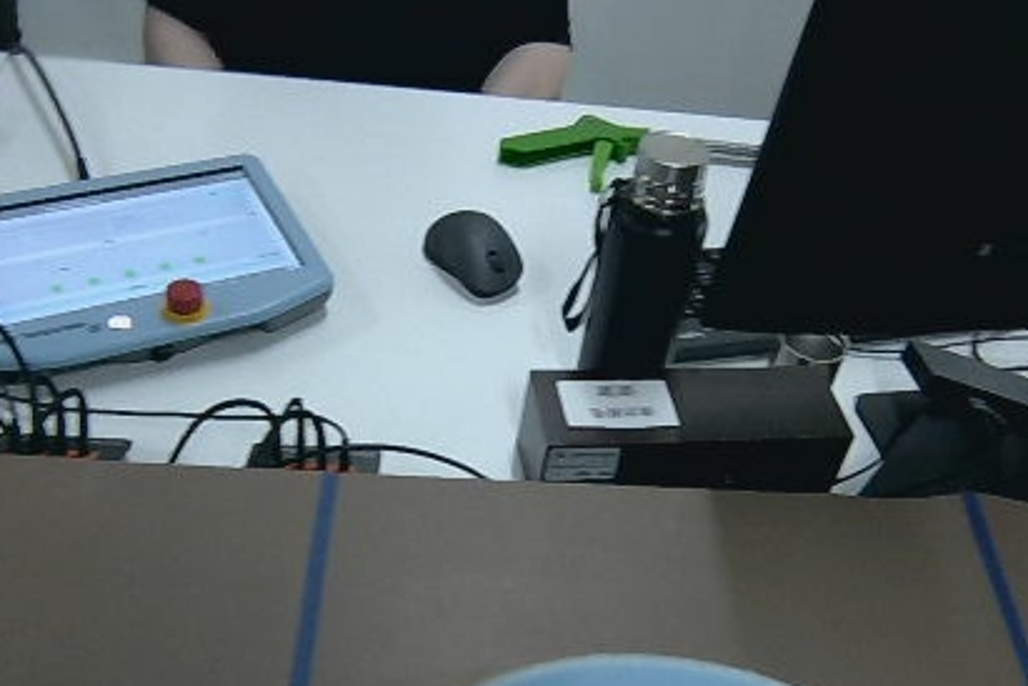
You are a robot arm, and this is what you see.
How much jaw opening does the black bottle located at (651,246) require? About 6.9 centimetres.
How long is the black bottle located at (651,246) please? About 16.6 centimetres.
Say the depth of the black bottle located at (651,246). About 76.6 centimetres.
